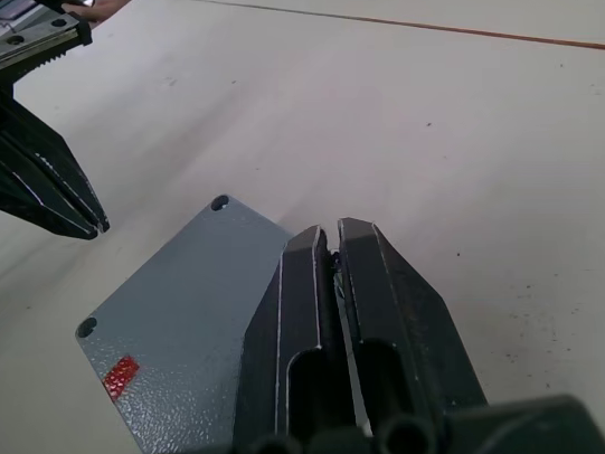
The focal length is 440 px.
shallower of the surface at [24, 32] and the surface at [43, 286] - The surface at [24, 32].
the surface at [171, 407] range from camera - 10.8 centimeters.
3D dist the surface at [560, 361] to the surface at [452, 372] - 9.9 centimeters.
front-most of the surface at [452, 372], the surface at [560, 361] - The surface at [452, 372].
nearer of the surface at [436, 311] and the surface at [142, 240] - The surface at [436, 311].
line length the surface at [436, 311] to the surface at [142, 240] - 20.0 centimeters.
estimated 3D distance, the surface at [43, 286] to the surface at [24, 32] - 13.8 centimeters.
